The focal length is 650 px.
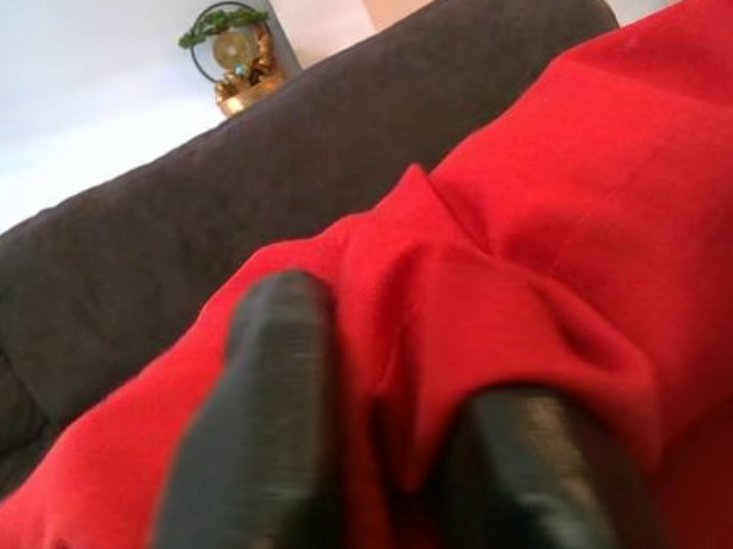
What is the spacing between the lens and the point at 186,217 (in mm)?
521

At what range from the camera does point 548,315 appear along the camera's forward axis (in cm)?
7.5

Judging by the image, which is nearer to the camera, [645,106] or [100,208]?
[645,106]

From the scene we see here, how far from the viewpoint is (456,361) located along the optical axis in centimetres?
6.5

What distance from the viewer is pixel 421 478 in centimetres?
6.5

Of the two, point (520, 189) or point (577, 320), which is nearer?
point (577, 320)

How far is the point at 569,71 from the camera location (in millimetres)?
134

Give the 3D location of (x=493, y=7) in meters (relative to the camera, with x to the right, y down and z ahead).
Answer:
(0.102, -0.216, 0.519)

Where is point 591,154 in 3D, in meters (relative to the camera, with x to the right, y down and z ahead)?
(0.034, -0.018, 0.098)

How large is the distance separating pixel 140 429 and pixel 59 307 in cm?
52.2

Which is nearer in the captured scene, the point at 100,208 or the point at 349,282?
the point at 349,282

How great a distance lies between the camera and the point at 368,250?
3.44 inches

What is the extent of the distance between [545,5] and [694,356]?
50.4cm

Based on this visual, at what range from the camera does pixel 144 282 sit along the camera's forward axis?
53.5cm

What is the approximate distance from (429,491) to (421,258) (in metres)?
0.028

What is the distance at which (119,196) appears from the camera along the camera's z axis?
1.777ft

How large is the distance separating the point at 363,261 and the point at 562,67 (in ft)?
0.264

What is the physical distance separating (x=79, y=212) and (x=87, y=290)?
0.070 m

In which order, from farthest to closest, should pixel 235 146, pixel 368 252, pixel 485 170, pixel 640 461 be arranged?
pixel 235 146, pixel 485 170, pixel 368 252, pixel 640 461

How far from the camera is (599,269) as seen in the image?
82 mm

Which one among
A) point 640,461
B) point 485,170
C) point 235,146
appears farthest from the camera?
point 235,146

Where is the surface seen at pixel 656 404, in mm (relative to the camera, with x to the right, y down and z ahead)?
(30, 14, 70)

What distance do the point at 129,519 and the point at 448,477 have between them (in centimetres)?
3.8
